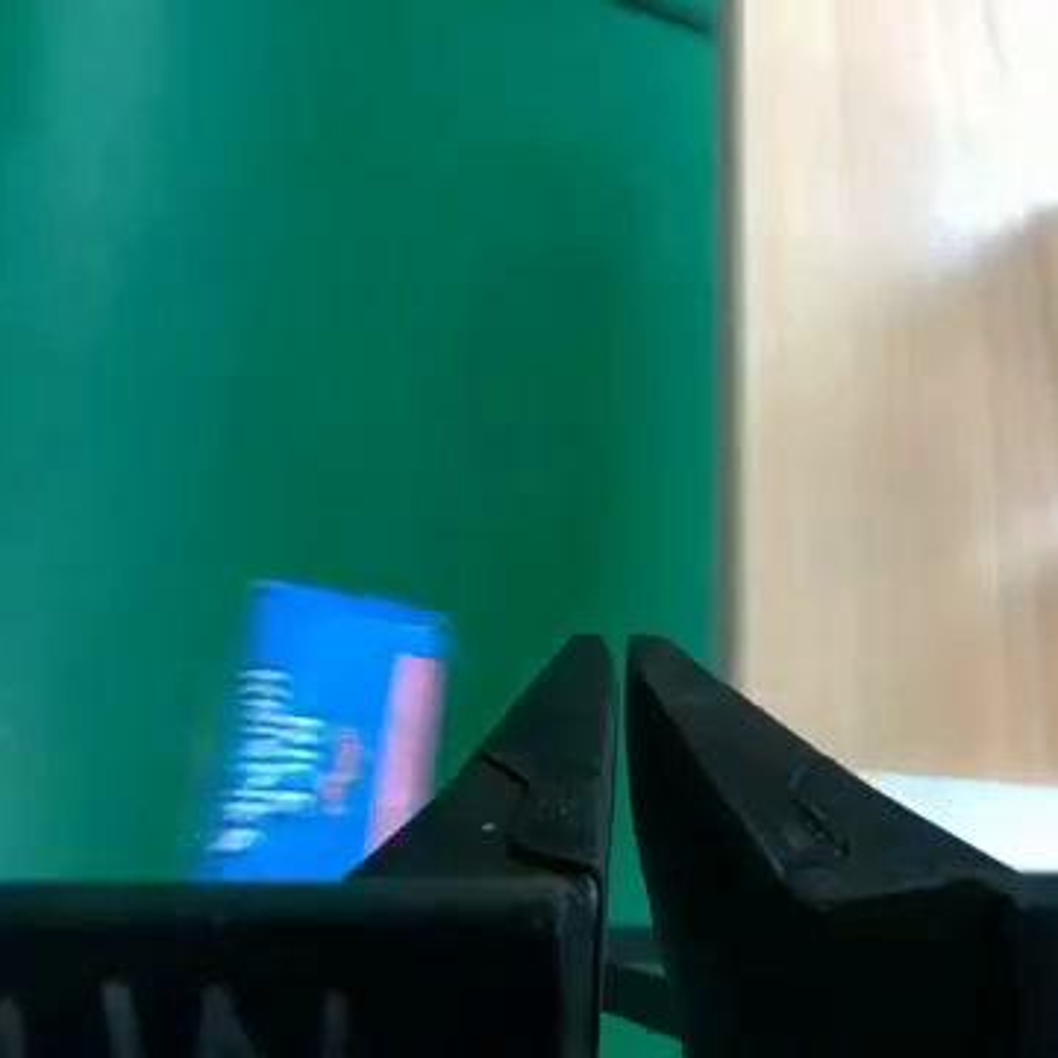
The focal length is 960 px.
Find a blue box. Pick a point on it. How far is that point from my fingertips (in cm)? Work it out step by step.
Where the fingertips would meet: pixel (636, 692), depth ≈ 10.9 cm
Blue box: pixel (318, 745), depth ≈ 18.2 cm
Forward = object depth - fingertip depth = 18.2 - 10.9 = 7.3 cm
Right of the fingertips ≈ -5.3 cm
Down from the fingertips ≈ 2.3 cm
Total distance = √(forward² + right² + down²) = √(7.3² + (-5.3)² + 2.3²) = 9.3 cm
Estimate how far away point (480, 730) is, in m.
0.321
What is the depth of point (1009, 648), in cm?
22.2
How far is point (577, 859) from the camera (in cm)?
6.1
